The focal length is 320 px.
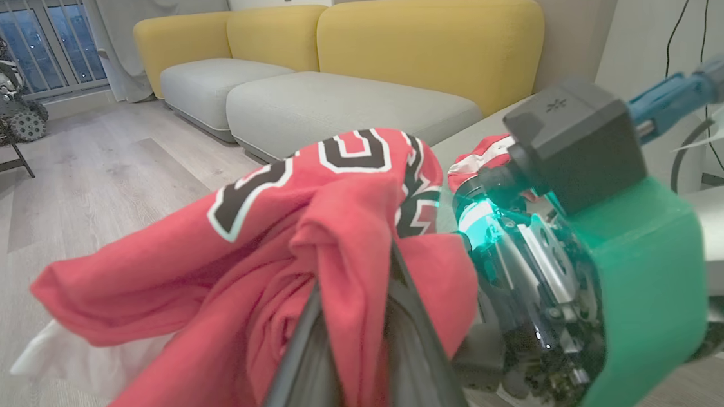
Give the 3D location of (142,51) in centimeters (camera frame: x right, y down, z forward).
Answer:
(-166.0, -114.7, 236.3)

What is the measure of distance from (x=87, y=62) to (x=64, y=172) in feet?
5.946

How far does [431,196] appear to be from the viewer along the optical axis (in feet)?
0.377

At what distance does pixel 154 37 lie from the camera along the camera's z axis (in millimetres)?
2240

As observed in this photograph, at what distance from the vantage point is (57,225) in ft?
4.080

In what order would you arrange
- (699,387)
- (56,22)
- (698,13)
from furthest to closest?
(56,22)
(698,13)
(699,387)

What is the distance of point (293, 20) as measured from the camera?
182.3 centimetres

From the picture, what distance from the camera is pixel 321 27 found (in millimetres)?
1715

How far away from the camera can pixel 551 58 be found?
3.890 feet

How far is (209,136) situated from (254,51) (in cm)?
75.4

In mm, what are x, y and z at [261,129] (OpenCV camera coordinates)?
(-443, -325, 1395)

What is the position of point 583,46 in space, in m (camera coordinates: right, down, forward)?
(0.807, -0.577, 1.093)

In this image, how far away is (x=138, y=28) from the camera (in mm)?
2272

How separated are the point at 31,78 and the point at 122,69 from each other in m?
0.734

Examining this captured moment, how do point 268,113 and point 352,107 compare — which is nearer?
point 352,107

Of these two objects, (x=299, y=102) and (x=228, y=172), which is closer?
(x=299, y=102)

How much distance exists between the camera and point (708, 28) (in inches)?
38.76

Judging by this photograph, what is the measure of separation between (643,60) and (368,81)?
111.1 cm

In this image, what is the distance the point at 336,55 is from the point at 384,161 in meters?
1.787

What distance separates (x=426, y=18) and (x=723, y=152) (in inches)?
48.55

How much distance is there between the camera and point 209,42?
2414 millimetres

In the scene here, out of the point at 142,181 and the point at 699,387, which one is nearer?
the point at 699,387

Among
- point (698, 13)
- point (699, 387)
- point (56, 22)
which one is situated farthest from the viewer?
point (56, 22)
